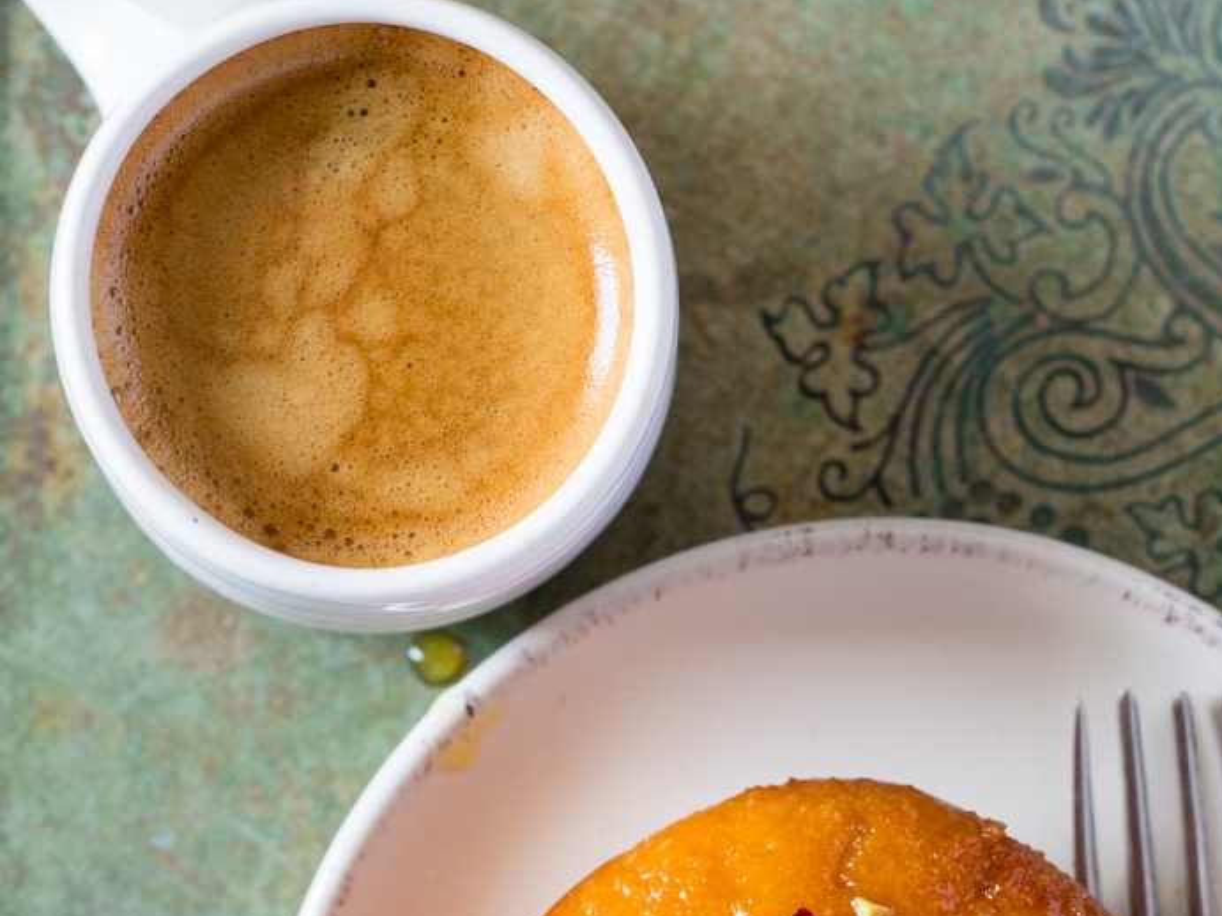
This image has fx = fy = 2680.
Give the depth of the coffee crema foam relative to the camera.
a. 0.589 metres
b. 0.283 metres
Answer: b
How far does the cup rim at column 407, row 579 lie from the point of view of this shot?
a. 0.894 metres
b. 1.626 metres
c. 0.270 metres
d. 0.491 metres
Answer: c
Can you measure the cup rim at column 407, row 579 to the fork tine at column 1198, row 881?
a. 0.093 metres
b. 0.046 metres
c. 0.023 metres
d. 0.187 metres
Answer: a
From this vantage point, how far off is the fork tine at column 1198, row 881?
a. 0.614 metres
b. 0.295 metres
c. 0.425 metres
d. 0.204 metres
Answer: b
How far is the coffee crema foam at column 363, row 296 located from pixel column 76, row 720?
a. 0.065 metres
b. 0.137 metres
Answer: a
